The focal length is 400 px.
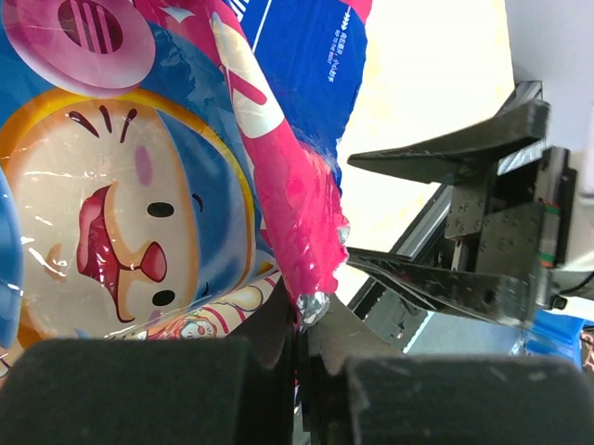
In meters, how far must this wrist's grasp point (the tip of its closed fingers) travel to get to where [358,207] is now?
0.280

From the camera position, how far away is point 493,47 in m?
0.509

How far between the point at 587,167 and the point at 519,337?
0.857 meters

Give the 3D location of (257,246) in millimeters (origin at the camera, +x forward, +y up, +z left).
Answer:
(139, -8, 14)

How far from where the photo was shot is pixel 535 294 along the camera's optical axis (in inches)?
7.29

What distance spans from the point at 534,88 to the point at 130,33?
677mm

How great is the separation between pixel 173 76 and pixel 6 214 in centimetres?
6.1

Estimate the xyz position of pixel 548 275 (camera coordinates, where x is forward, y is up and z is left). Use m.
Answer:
(0.190, -0.026, -0.122)

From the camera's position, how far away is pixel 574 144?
26.08 inches

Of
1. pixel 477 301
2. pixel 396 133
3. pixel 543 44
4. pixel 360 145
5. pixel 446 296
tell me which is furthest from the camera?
pixel 543 44

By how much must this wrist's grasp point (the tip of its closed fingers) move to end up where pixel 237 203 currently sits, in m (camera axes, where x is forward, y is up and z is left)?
(-0.013, 0.026, 0.023)

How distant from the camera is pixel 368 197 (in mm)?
424

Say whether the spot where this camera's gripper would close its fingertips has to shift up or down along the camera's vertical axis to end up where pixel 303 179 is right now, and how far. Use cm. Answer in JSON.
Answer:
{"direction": "up", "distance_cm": 2.9}

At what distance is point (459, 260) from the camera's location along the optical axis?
0.866ft

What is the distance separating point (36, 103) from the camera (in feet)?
0.370

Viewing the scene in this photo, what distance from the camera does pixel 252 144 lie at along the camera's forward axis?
0.090 meters

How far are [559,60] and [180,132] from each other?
0.659 metres

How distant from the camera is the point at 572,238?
0.186 meters

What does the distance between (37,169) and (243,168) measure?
60 mm

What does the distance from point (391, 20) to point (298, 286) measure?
36.5 centimetres

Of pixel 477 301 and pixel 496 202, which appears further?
pixel 496 202

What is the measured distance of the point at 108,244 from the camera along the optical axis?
126mm

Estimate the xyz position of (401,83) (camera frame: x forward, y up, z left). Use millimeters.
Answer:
(412, 144, -108)

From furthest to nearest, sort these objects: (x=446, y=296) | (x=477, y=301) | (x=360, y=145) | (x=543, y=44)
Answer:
(x=543, y=44), (x=360, y=145), (x=446, y=296), (x=477, y=301)

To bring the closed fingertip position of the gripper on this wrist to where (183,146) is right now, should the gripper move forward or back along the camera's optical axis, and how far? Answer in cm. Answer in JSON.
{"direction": "back", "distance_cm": 2.0}

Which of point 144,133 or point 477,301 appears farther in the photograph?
point 477,301
